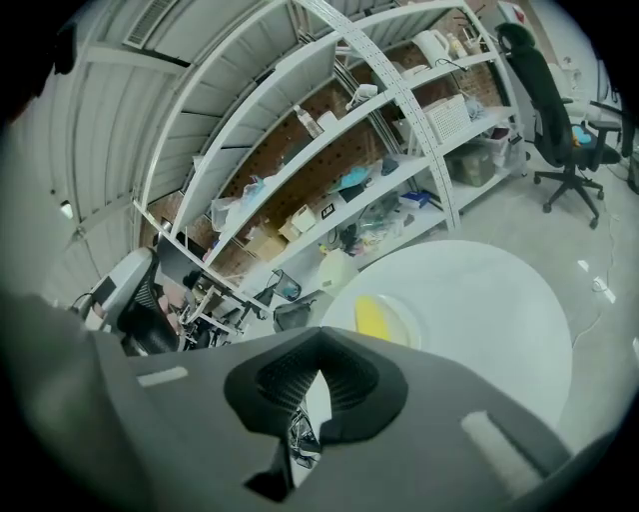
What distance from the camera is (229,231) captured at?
0.995 m

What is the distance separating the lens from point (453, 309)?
0.635 feet

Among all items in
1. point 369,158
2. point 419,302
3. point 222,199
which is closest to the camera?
point 419,302

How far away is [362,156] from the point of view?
120.3 centimetres

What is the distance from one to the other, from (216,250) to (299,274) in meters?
0.849

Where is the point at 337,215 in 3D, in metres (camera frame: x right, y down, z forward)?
(0.108, -0.244, 0.940)

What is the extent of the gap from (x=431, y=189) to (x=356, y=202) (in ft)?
2.602

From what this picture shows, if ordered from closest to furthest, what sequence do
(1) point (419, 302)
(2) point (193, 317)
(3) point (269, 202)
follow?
(1) point (419, 302) → (3) point (269, 202) → (2) point (193, 317)

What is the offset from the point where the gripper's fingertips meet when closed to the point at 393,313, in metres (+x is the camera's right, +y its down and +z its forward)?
(0.148, 0.062, 0.159)

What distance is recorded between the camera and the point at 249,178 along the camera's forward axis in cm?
134.1

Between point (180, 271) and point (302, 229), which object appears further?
point (180, 271)

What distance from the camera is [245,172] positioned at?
1.301 metres

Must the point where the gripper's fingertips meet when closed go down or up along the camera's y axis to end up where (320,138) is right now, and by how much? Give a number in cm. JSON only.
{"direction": "up", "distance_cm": 63.3}

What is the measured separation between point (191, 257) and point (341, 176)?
163.7 centimetres

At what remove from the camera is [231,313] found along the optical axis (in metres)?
2.759

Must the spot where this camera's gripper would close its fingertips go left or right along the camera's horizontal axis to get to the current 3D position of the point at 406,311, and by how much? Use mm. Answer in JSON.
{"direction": "right", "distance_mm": 168}

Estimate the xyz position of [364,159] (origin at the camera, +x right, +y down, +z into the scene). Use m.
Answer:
(0.399, -0.858, 1.218)

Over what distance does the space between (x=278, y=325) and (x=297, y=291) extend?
1.311 ft

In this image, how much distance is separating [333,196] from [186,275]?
2231mm

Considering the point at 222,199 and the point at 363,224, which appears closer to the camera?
the point at 222,199

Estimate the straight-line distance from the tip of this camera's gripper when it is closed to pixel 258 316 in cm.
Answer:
210.4

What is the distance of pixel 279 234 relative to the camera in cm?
116.3

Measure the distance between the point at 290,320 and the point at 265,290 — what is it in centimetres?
106.0

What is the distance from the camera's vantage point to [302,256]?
1.799 meters

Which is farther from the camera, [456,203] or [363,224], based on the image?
[363,224]

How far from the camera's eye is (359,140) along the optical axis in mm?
1120

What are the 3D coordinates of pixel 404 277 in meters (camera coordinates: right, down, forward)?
(0.181, 0.051, 0.301)
